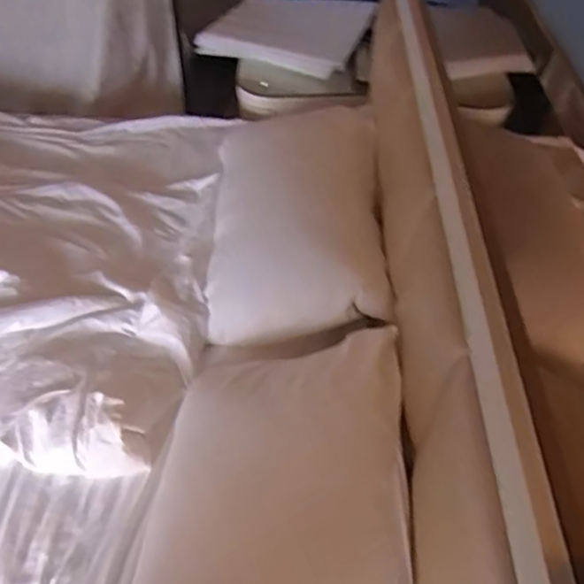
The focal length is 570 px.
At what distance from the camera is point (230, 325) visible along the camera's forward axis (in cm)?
109.8

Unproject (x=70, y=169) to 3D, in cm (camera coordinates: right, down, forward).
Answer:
(-58.1, -32.1, 149.7)

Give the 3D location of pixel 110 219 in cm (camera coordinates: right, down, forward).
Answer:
(-41.7, -16.5, 130.9)

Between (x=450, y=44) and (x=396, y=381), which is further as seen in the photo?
(x=450, y=44)

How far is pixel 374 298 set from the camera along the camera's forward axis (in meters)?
1.06

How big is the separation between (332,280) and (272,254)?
133 mm

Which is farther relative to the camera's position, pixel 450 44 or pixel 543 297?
pixel 450 44

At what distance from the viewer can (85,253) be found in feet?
4.10

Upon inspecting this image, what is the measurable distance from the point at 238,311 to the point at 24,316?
1.312ft

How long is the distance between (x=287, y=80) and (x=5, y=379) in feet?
3.85

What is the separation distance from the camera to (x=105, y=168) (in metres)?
1.52

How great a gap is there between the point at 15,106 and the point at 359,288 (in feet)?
4.46

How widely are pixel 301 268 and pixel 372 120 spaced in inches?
20.88

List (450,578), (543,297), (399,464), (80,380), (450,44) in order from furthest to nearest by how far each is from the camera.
1. (450,44)
2. (543,297)
3. (80,380)
4. (399,464)
5. (450,578)

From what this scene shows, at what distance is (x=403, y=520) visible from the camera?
79.9 cm

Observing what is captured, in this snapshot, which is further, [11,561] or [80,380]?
[80,380]

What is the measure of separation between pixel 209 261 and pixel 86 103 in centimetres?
96.7

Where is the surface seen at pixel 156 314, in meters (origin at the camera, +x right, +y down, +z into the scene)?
(-0.258, 0.043, 1.086)

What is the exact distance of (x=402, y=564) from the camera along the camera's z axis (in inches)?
30.13

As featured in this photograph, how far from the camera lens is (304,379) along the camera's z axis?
900 mm

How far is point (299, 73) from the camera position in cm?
171.4

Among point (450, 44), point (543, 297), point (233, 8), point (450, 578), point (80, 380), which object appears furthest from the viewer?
point (233, 8)

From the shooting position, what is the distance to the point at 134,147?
1.58 metres
